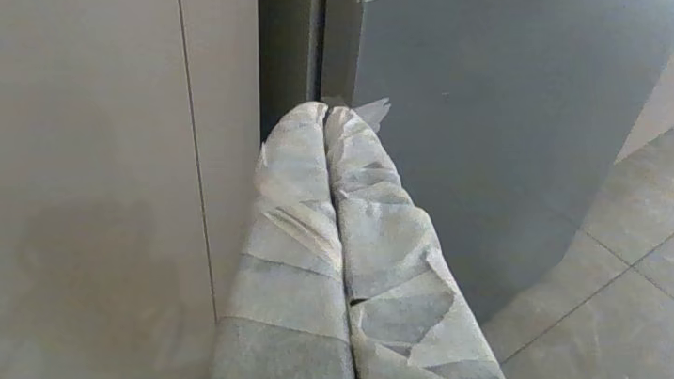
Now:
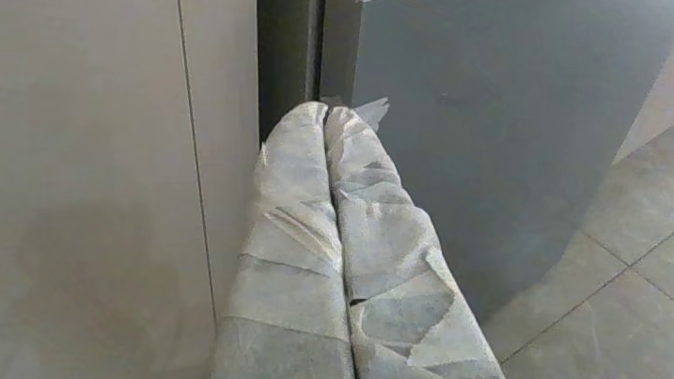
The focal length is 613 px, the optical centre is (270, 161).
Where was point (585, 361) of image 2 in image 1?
[586, 361]
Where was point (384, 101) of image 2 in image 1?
[385, 101]
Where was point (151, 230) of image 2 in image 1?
[153, 230]
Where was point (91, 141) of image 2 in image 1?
[93, 141]
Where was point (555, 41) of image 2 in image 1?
[555, 42]
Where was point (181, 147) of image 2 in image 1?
[183, 147]
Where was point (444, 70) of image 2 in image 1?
[444, 70]
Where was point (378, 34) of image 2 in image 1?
[378, 34]
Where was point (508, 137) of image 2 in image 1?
[509, 137]
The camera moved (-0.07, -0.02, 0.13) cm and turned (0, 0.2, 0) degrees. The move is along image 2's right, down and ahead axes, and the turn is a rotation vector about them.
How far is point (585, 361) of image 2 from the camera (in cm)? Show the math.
Match in image 1: (586, 361)
Lens distortion: small
Without the rotation = (586, 361) rotated by (0, -0.2, 0) degrees = (583, 361)
Parallax in x = 583 - 585 = -2 px, too small to triangulate
Depth by eye ~ 109.6 cm
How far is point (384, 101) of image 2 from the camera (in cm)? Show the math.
Match in image 1: (385, 101)
Lens distortion: small
Without the rotation = (385, 101) rotated by (0, -0.2, 0) degrees = (383, 101)
Parallax in x = 383 - 384 = -1 px, too small to triangulate
Depth by eye ~ 51.1 cm
